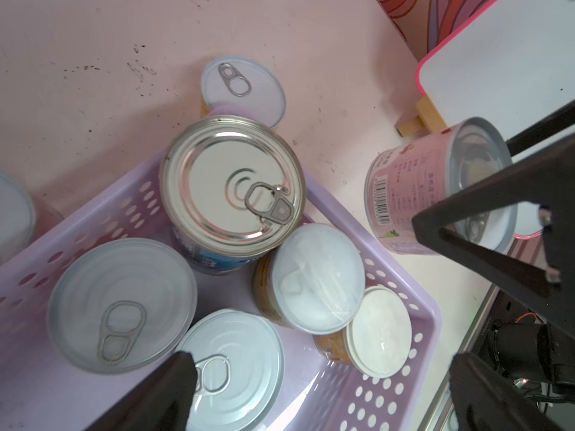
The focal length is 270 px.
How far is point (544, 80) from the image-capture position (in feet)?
0.949

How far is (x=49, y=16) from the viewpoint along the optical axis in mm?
275

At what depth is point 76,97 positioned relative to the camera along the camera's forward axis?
0.862 ft

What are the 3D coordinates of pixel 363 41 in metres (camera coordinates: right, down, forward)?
(0.123, -0.260, 0.417)

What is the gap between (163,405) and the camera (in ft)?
0.282

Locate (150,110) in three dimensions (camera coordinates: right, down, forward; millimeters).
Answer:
(-130, -95, 280)

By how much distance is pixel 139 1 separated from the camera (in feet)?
1.013

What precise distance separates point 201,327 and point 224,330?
1.4cm

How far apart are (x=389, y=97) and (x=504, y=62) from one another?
5.84 inches

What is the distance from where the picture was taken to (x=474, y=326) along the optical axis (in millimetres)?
340

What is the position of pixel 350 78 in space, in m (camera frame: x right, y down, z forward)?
(0.094, -0.187, 0.385)

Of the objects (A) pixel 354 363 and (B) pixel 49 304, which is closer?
(B) pixel 49 304

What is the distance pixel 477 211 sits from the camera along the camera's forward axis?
0.112 meters

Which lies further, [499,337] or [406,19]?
[406,19]

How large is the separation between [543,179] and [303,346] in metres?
0.235

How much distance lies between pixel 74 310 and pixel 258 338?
108 mm

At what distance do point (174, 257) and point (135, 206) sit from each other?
0.040m

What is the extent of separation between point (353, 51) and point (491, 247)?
36.5 cm

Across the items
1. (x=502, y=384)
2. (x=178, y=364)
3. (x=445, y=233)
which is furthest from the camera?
(x=445, y=233)

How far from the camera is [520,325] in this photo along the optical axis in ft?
1.007

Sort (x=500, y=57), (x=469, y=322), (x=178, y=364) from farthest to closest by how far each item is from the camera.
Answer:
(x=469, y=322)
(x=500, y=57)
(x=178, y=364)

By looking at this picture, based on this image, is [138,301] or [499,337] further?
[499,337]

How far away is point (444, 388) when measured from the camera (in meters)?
0.300
